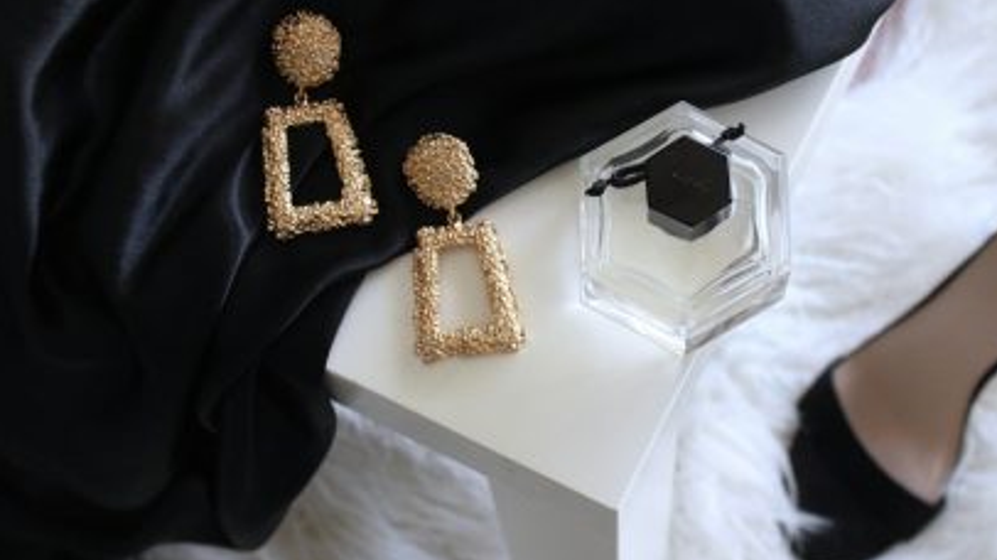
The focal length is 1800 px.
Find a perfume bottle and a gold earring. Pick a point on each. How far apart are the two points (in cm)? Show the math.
Perfume bottle: pixel (683, 227), depth ≈ 56.3 cm
Gold earring: pixel (450, 192), depth ≈ 57.8 cm
Offset across the image ≈ 7.5 cm
Depth offset = 57.8 - 56.3 = 1.5 cm
Distance = √(offset across the image² + depth offset²) = √(7.5² + 1.5²) = 7.6 cm
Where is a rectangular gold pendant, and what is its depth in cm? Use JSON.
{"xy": [345, 163], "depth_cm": 57.9}
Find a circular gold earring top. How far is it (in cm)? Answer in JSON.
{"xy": [440, 173], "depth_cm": 57.8}
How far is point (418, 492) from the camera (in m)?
0.783
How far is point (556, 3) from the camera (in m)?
0.576
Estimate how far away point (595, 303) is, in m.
0.569
